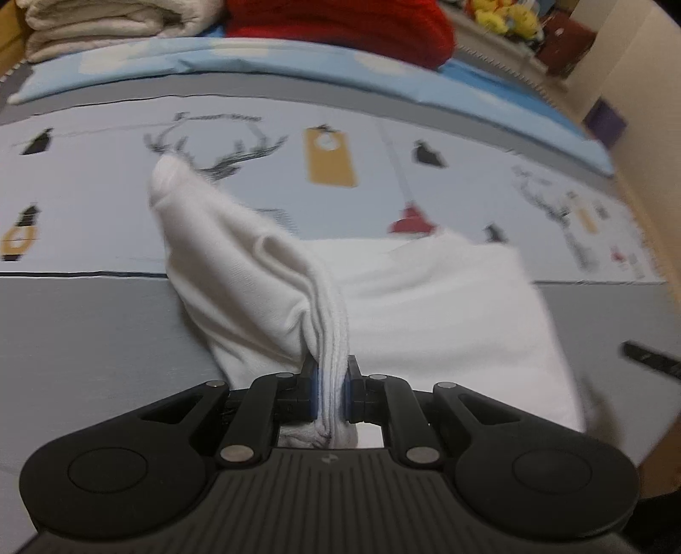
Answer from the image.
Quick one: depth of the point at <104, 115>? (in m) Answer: 0.339 m.
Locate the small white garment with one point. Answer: <426, 307>
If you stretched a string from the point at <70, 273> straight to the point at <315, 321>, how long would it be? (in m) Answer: 0.265 m.
